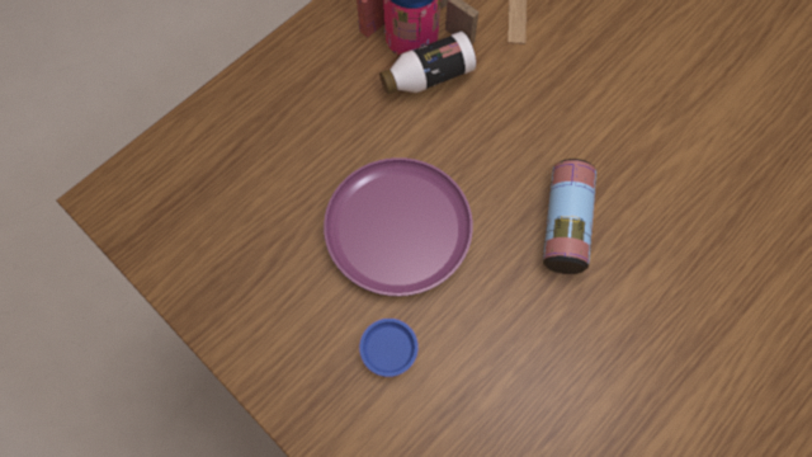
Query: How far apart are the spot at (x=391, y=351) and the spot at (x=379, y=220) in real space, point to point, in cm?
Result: around 16.5 cm
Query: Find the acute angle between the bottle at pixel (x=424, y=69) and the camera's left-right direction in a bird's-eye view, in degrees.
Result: around 25 deg
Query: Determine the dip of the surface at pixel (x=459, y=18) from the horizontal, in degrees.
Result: around 90 deg
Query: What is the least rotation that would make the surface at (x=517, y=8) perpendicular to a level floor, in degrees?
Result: around 90 deg
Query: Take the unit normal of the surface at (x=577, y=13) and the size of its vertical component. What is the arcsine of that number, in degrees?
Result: around 90 deg
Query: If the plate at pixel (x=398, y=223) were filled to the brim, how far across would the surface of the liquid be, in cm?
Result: around 17.6 cm
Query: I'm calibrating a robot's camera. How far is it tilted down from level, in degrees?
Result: around 68 deg
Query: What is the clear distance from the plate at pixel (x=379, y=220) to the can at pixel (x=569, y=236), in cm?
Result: around 8.7 cm
